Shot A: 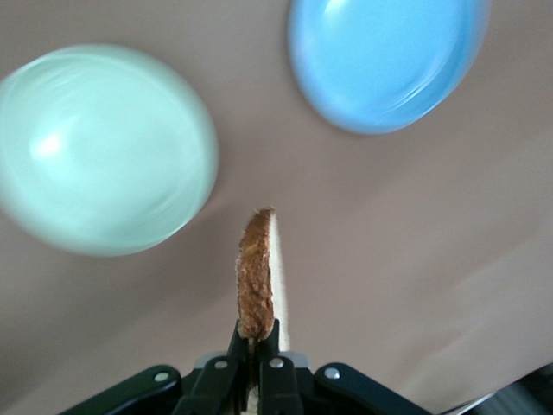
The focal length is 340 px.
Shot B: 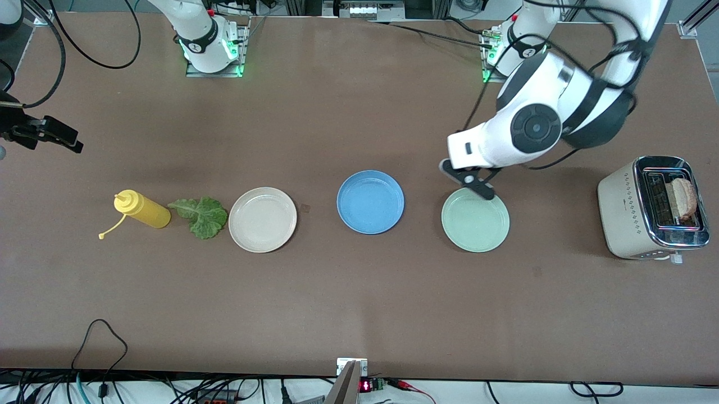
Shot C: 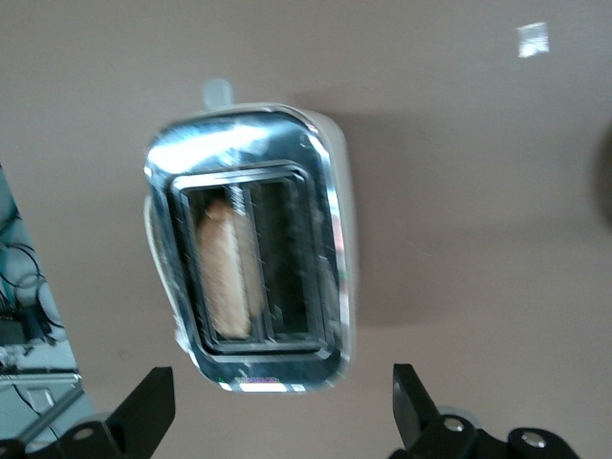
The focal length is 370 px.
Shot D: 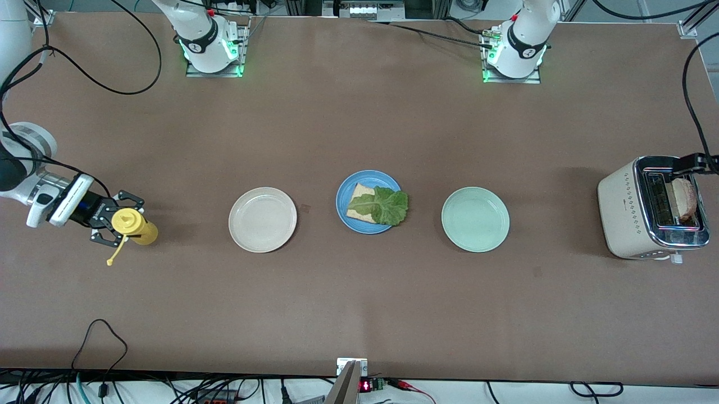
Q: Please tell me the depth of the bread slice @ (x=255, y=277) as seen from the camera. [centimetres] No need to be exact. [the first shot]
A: 13 centimetres
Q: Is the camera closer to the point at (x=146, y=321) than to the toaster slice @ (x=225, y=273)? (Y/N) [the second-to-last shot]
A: N
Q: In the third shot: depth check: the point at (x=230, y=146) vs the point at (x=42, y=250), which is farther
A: The point at (x=42, y=250)
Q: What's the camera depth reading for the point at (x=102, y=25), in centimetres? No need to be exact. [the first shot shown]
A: 31 centimetres
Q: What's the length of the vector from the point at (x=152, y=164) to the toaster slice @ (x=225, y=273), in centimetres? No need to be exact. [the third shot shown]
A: 10 centimetres
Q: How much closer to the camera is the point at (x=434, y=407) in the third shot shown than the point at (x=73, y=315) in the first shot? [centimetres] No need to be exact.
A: 29 centimetres
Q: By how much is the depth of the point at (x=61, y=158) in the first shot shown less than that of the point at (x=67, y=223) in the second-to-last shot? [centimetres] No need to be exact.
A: 19 centimetres
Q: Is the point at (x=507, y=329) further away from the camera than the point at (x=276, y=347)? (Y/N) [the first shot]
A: Y
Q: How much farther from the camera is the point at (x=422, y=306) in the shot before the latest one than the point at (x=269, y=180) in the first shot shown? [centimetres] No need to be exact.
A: 9 centimetres
